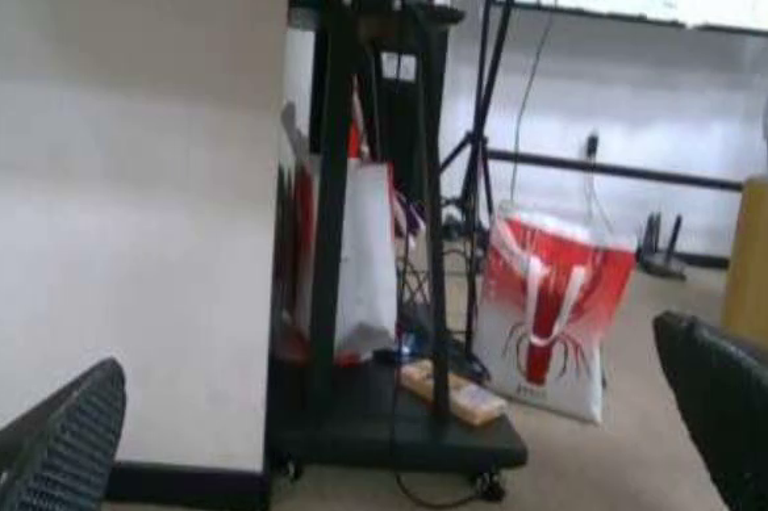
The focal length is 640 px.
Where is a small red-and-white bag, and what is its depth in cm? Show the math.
Location: (549, 326)
Endpoints: (479, 297), (610, 326)
Apparent span = √((610 − 479)² + (326 − 297)²) = 134 px
True span ≈ 26.8 cm
Depth = focal length × true span ÷ apparent span = 640 × 26.8 ÷ 134 = 128.0 cm
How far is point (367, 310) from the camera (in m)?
1.102
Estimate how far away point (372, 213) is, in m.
1.097
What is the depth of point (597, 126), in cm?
290.3
